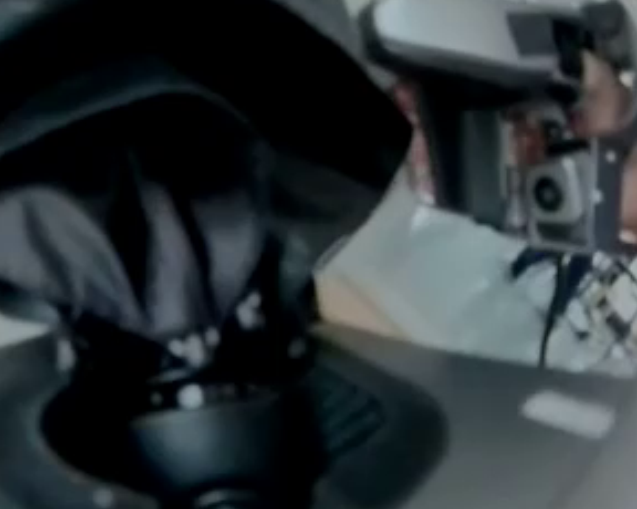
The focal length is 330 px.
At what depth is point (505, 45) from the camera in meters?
0.111

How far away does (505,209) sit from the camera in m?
0.177

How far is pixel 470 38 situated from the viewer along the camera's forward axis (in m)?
0.111

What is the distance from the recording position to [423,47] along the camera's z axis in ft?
0.364

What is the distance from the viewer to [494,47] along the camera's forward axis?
11.1cm
